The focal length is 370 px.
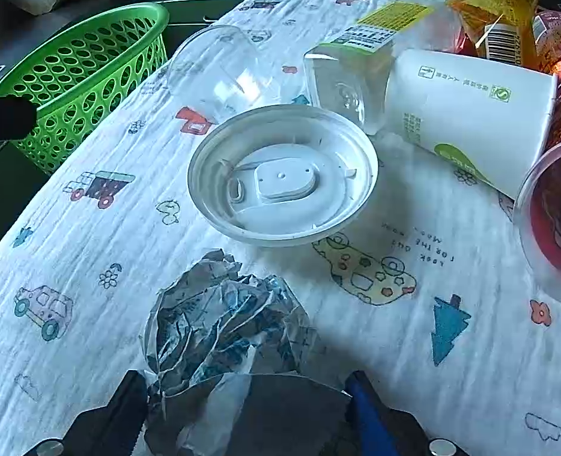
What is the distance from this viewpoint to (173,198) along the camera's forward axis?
206 millimetres

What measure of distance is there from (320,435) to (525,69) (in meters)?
0.19

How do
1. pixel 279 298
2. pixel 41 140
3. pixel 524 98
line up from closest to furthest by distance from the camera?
pixel 279 298 → pixel 524 98 → pixel 41 140

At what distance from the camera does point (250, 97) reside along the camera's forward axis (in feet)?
0.83

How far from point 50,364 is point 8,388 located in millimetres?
35

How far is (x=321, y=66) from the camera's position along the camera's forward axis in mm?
189

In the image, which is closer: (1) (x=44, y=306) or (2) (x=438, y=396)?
(2) (x=438, y=396)

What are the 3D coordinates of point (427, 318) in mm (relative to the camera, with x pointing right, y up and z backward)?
(64, -36, -147)

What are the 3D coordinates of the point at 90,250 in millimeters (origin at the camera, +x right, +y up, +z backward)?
(-109, -10, -194)

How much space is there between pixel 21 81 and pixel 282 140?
0.45 m

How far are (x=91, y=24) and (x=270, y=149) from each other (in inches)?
17.41

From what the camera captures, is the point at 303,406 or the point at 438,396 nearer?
the point at 303,406

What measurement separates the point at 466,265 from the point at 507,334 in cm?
3.8

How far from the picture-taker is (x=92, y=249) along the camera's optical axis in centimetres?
19.4

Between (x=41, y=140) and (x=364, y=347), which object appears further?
(x=41, y=140)

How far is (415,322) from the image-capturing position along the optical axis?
14.6cm

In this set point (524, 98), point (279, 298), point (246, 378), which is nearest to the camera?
point (246, 378)

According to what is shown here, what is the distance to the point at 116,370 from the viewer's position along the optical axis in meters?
0.15

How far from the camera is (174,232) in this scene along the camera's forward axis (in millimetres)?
192

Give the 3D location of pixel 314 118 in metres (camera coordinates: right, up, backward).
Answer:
(0.020, 0.063, -0.208)

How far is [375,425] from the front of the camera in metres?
0.09

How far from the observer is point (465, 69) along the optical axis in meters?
0.15

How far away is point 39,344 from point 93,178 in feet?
0.39
